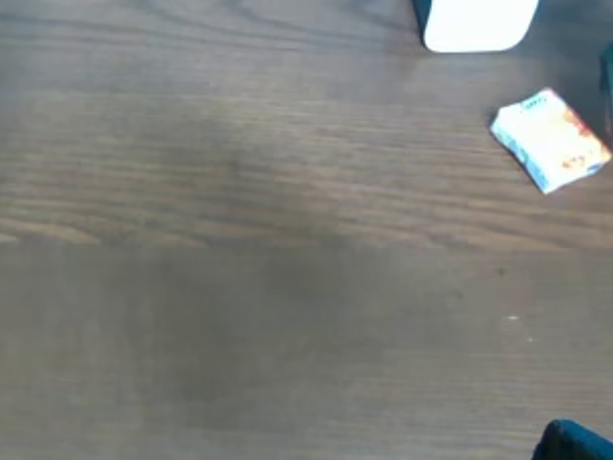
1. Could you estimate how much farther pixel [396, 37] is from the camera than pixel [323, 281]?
12.2 centimetres
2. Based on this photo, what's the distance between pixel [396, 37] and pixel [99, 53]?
26.1 centimetres
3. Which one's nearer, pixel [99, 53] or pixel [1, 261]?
Pixel [1, 261]
